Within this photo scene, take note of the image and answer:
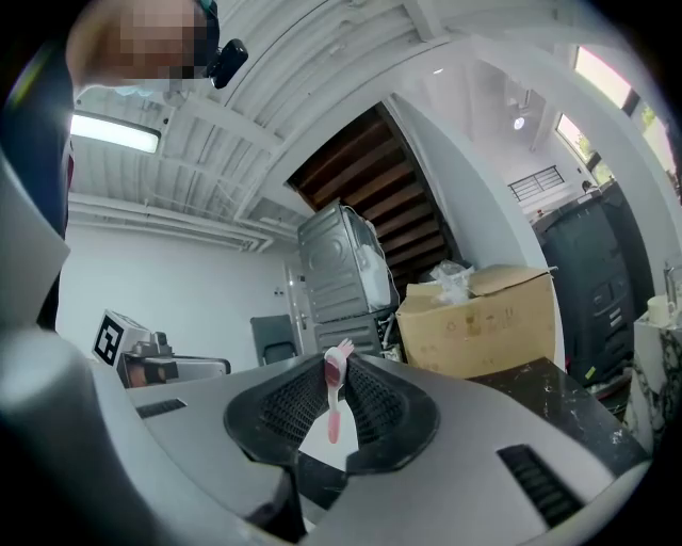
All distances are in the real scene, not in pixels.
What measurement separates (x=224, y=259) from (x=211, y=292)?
536 millimetres

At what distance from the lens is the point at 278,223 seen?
2.093m

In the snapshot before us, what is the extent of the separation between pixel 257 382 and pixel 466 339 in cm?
57.9

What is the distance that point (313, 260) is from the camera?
1.205 m

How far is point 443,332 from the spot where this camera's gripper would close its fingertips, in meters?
0.509

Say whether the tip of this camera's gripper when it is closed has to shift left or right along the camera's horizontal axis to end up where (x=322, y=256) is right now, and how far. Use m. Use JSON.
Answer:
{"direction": "left", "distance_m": 0.129}

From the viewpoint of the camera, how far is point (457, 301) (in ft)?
1.695

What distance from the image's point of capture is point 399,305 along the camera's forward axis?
1160 mm

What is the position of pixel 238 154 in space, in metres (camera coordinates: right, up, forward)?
(-1.059, 1.210, 1.271)

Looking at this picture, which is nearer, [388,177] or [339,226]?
[339,226]

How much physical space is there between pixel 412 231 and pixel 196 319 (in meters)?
2.980

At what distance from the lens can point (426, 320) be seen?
0.493 meters

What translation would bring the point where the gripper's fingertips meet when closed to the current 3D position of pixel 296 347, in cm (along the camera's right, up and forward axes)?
(-67.0, -110.2, 217.5)

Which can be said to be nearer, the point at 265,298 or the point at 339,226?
the point at 339,226

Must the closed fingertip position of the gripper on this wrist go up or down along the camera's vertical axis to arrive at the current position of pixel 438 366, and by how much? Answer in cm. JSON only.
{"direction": "down", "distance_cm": 27.5}

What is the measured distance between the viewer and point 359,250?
1081mm

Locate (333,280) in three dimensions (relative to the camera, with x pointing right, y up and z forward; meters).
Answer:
(-0.055, -0.064, 1.087)

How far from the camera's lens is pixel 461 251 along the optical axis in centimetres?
191.1

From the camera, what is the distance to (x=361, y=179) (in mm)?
1650

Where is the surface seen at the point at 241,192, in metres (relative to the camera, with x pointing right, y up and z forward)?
(-1.249, 0.992, 1.711)

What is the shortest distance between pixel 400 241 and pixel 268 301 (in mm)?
2166

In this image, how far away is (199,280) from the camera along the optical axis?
170.4 cm

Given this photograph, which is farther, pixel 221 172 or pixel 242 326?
pixel 242 326

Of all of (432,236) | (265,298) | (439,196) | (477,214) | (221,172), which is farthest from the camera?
(265,298)

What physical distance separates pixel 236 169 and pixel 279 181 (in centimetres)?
54.6

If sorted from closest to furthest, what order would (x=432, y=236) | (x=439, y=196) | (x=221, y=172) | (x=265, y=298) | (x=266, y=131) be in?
(x=266, y=131)
(x=221, y=172)
(x=439, y=196)
(x=432, y=236)
(x=265, y=298)

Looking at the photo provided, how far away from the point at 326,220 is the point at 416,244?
158.3 cm
